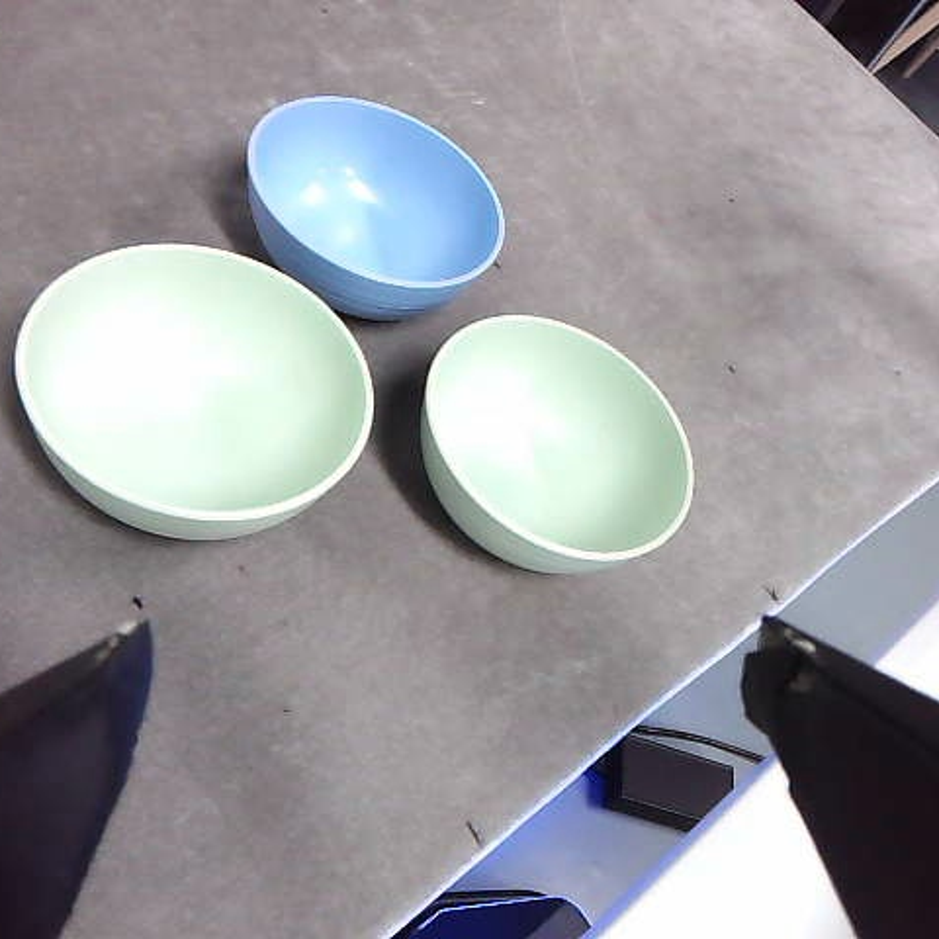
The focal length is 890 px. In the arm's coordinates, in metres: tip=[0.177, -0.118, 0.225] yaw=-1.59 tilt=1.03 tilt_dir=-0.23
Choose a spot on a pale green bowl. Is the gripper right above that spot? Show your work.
Pale green bowl: at (554, 448)
Where the gripper would land: (237, 921)
Gap right in the image ≈ 0.137 m
Gap up in the image ≈ 0.239 m
Image right, in the arm's axes = (cos(yaw), sin(yaw)) = (cos(-1.59), sin(-1.59)) = (-0.019, -1.000)
Image up, in the arm's axes = (-sin(yaw), cos(yaw)) = (1.000, -0.019)
Move = gap right × image right + gap up × image up = 0.137 × (-0.019, -1.000) + 0.239 × (1.000, -0.019) = (0.236, -0.142) m
New position = tip + move = (0.177, -0.118) + (0.236, -0.142) = (0.413, -0.260) m
Length of the move = √(0.236² + (-0.142)²) = 0.275 m
Lined up (within 0.02 m)? 0.275 ≥ 0.02, so no
